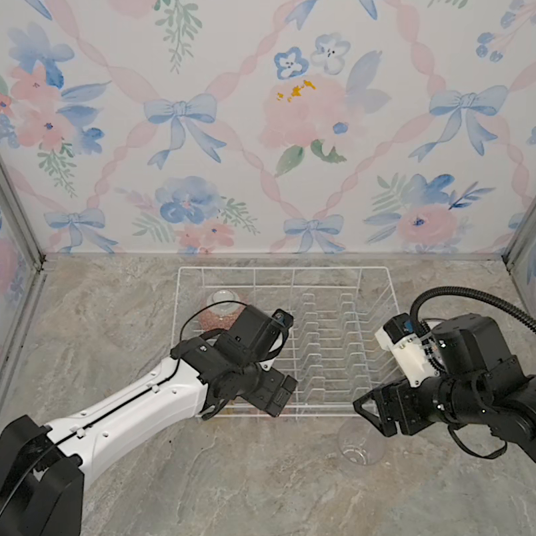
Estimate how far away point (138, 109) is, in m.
0.97
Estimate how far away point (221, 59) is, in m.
0.91
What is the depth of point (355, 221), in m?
1.19
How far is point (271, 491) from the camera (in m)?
0.87
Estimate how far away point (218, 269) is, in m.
1.21
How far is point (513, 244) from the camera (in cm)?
121.9
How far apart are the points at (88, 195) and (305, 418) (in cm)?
68.9
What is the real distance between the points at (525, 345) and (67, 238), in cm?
108.4
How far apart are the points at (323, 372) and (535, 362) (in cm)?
44.8
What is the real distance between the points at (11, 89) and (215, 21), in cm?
40.6
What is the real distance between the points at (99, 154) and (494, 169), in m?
0.84
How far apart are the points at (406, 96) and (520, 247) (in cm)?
50.9
